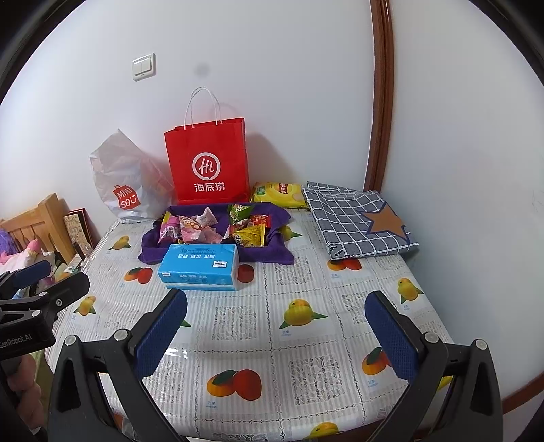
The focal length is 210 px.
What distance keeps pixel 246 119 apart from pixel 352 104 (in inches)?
14.29

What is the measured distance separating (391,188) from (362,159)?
0.513 feet

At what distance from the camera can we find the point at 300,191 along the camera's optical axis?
66.5 cm

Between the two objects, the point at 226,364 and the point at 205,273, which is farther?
the point at 205,273

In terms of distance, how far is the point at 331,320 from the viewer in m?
0.34

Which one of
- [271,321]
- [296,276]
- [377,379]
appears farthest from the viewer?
[296,276]

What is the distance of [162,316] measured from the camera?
0.08 metres

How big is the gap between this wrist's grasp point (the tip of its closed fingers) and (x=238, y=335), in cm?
23.8

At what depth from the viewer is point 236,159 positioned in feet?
1.76

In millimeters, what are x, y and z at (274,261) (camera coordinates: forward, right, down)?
(458, -5, 66)

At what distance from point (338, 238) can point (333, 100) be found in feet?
1.51

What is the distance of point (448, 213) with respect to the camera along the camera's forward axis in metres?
0.38

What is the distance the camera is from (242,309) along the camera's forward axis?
36.4 centimetres

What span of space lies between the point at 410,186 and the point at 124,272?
2.713ft

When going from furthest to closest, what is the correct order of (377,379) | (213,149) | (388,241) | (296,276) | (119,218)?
(119,218) > (213,149) > (388,241) > (296,276) > (377,379)

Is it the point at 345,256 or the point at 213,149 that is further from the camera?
the point at 213,149

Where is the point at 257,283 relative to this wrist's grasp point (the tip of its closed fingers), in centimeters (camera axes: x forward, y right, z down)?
(28.6, -4.0, 6.8)

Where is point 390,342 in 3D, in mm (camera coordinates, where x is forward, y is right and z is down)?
(75, 52, 51)

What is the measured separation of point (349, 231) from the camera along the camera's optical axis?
1.702 ft

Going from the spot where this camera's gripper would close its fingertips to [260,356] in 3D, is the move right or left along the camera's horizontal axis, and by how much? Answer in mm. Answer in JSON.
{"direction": "left", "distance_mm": 26}

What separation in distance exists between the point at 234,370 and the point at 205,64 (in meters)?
0.77

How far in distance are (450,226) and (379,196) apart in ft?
0.97

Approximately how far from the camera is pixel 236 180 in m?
0.57

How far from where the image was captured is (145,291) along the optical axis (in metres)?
0.38

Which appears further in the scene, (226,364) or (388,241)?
(388,241)

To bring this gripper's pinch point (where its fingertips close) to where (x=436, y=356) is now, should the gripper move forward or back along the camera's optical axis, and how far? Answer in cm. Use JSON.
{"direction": "back", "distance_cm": 8.0}

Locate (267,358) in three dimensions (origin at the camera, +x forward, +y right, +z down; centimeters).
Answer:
(28.5, -1.4, 19.9)
